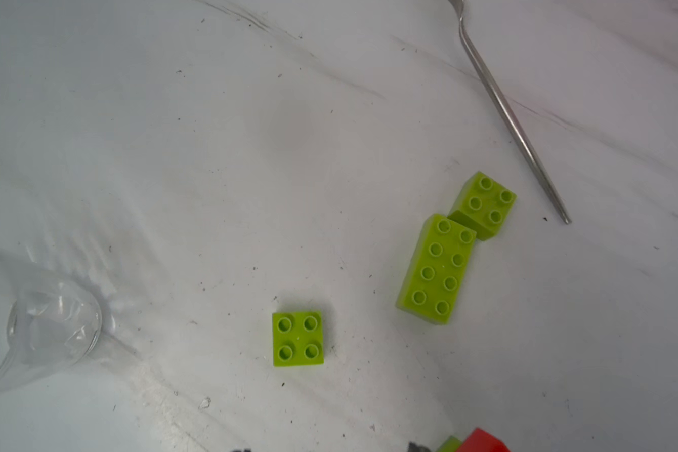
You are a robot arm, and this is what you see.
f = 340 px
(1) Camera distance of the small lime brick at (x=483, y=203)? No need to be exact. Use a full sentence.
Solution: From where the picture was taken, the small lime brick at (x=483, y=203) is about 23 cm away.
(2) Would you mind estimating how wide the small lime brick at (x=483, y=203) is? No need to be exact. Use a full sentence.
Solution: The physical width of the small lime brick at (x=483, y=203) comes out to 3 cm.
